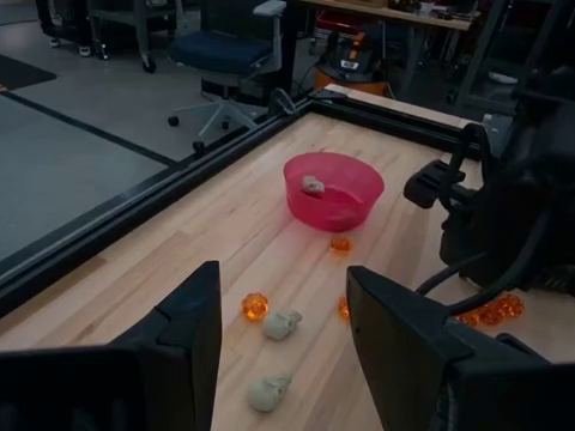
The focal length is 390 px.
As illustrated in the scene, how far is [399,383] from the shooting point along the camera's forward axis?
81 millimetres

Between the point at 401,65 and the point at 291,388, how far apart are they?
3.004m

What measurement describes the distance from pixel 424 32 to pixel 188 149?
179.3cm

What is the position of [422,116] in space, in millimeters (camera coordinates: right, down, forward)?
(244, -179, 716)

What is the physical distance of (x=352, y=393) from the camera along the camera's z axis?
290mm

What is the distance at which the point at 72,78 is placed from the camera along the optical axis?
3.011 metres

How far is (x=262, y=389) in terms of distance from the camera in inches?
10.67

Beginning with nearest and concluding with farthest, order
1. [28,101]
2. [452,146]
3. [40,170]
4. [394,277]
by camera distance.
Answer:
[394,277]
[452,146]
[40,170]
[28,101]

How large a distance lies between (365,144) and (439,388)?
1.969ft

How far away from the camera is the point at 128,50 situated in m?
3.594

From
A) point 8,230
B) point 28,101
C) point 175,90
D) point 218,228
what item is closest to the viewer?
point 218,228

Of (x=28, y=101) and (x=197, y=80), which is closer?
(x=28, y=101)

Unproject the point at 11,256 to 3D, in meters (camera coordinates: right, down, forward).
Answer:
(-1.076, 0.161, 1.450)

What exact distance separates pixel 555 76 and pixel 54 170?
7.263ft

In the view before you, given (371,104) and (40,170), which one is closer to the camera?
(371,104)

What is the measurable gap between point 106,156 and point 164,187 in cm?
191.6

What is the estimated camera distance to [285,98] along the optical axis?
67.5 centimetres

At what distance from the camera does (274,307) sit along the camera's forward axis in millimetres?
347

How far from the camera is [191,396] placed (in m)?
0.067

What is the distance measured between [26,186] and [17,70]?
1860mm

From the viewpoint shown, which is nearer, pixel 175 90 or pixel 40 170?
pixel 40 170

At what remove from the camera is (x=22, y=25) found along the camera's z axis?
4.069 meters

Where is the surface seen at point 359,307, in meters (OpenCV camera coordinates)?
(0.018, 0.023, 0.100)
